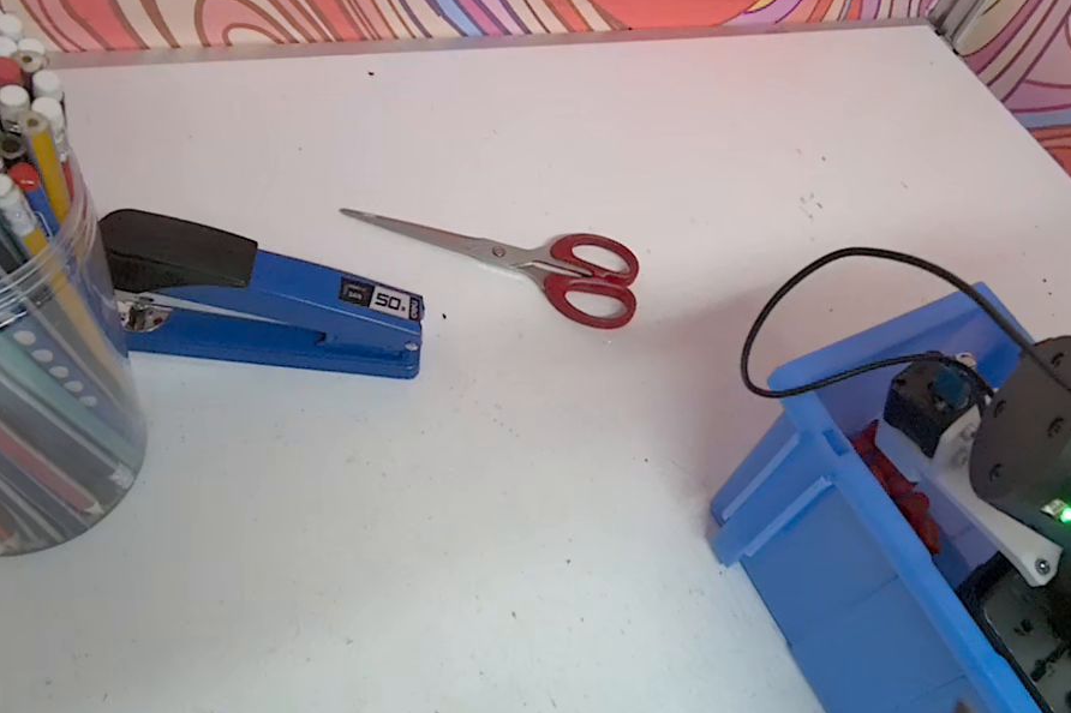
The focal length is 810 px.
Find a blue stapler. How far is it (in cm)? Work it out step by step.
Pixel: (217, 299)
Endpoints: (251, 362), (264, 251)
Apparent size = sqrt((264 - 251)^2 + (362 - 251)^2) = 112 px
Physical size ≈ 5.3 cm
Distance from the camera = focal length * physical size / apparent size = 810 * 5.3 / 112 = 38.3 cm
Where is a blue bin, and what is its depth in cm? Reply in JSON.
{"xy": [881, 634], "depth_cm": 33.7}
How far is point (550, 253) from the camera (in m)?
0.496
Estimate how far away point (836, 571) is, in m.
0.351
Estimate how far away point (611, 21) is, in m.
0.681
